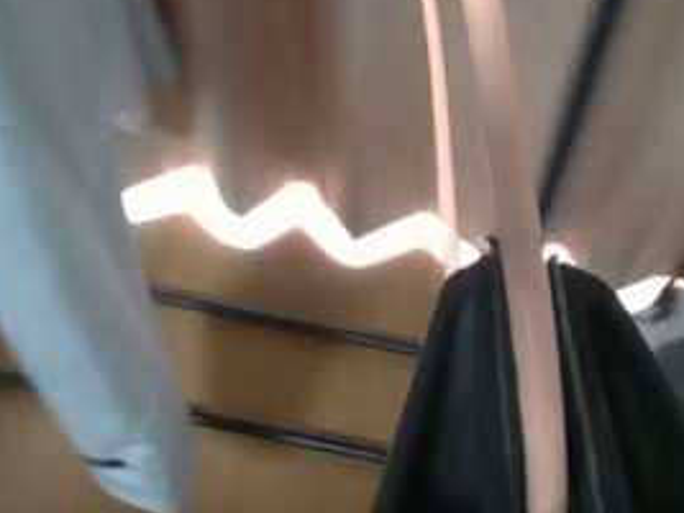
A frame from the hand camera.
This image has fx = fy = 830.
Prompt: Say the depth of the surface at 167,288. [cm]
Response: 115.9

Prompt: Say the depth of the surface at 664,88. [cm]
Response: 90.5

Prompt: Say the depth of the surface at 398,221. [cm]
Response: 119.3

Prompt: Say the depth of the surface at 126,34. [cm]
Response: 92.1

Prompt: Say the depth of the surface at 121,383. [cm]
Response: 72.1

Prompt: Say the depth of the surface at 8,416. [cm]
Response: 106.7

